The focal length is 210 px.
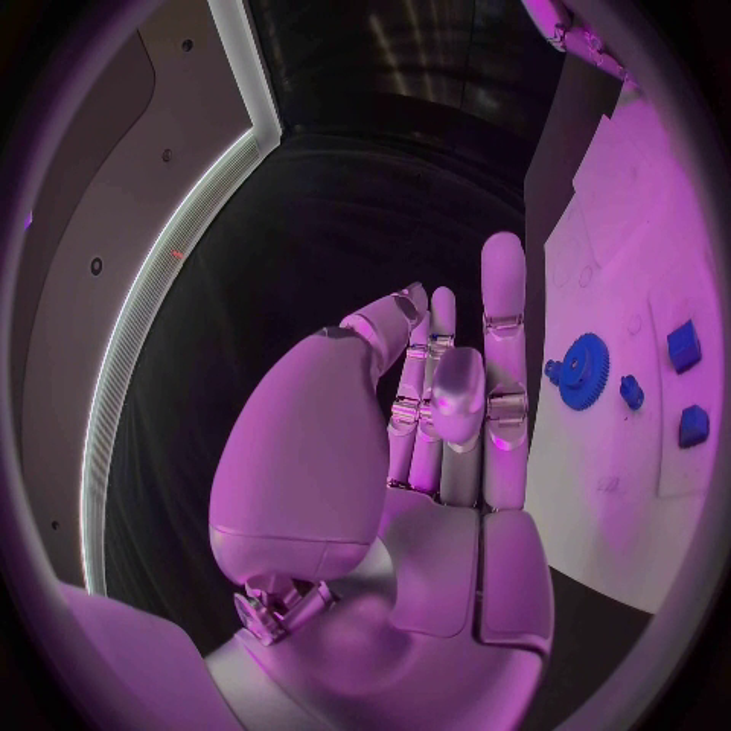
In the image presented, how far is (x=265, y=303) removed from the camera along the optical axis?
0.696m

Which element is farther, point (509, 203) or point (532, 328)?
point (509, 203)

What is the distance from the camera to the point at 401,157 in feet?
2.621

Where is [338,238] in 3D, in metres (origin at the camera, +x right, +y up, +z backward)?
(-0.107, 0.382, -0.709)

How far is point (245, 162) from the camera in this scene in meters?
0.994

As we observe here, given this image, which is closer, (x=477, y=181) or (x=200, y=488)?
(x=200, y=488)

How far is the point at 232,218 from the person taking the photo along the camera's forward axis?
0.911m

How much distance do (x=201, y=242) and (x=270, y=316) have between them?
33.11 inches

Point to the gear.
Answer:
(584,370)

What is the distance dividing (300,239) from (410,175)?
533 millimetres

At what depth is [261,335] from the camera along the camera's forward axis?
66.6cm

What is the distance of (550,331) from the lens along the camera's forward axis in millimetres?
206

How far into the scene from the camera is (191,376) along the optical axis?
0.690 m

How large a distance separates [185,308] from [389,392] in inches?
42.48

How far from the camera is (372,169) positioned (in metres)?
0.796

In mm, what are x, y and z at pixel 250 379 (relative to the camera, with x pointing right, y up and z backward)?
(-400, -40, -634)

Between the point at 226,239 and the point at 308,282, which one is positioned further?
the point at 226,239

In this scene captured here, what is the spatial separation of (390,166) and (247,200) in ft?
2.701
